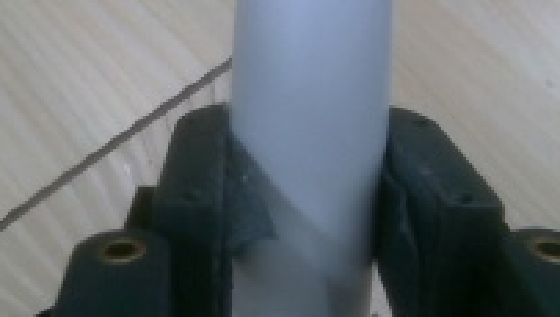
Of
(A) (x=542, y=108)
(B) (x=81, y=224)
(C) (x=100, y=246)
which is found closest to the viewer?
(C) (x=100, y=246)

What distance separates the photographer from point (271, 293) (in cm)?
9.3

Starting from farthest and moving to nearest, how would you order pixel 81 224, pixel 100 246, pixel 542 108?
pixel 542 108, pixel 81 224, pixel 100 246

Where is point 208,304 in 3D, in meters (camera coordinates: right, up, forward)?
(-0.009, -0.018, 0.074)

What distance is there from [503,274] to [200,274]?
0.035 meters

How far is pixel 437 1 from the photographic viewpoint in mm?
287

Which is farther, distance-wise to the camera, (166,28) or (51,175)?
(166,28)

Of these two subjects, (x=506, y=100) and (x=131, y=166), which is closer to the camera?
(x=131, y=166)

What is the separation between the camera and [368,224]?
0.093 m

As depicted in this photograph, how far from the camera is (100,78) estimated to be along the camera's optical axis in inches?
9.96

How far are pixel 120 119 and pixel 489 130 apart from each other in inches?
6.12

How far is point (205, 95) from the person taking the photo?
0.255 metres

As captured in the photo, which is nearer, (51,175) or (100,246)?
(100,246)

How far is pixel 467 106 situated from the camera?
0.862 ft

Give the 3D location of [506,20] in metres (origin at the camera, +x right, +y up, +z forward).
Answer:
(0.106, 0.065, 0.285)

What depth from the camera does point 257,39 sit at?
85mm

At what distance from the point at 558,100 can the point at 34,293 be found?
0.229m

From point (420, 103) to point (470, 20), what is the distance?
0.179ft

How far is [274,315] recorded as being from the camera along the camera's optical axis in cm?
9.4

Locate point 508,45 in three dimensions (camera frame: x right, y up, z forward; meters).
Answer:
(0.105, 0.052, 0.279)

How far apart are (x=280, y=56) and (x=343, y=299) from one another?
0.038 metres

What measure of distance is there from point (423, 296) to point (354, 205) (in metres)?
0.017

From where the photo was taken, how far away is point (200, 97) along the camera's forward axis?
254mm
